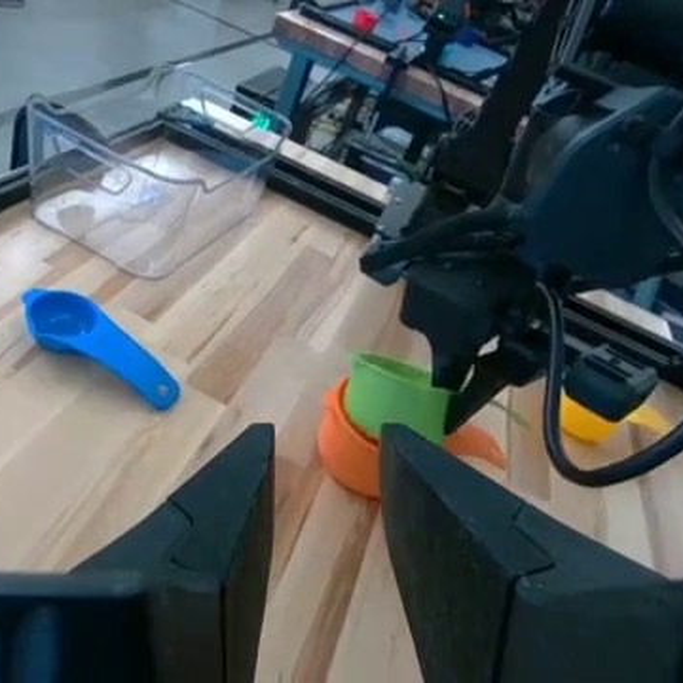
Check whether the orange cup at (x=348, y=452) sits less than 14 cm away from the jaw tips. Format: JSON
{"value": false}
